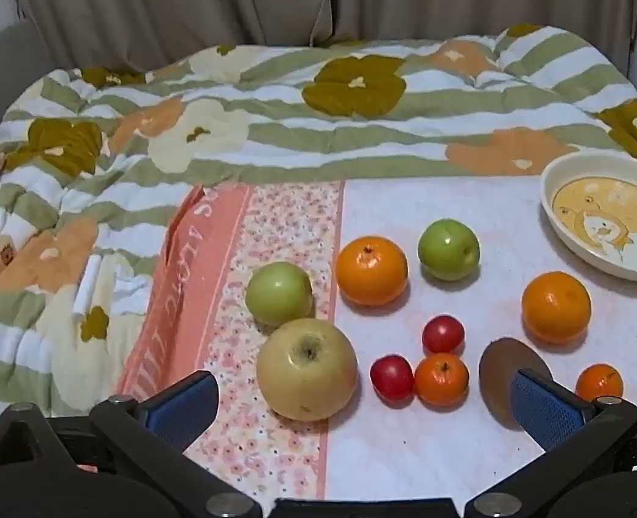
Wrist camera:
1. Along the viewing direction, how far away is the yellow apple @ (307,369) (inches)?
11.5 inches
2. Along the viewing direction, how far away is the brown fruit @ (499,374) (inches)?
11.4 inches
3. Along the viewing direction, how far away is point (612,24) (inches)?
45.3 inches
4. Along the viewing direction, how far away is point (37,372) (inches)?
25.7 inches
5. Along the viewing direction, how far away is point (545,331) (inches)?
12.4 inches
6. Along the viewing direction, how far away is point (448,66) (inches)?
43.3 inches
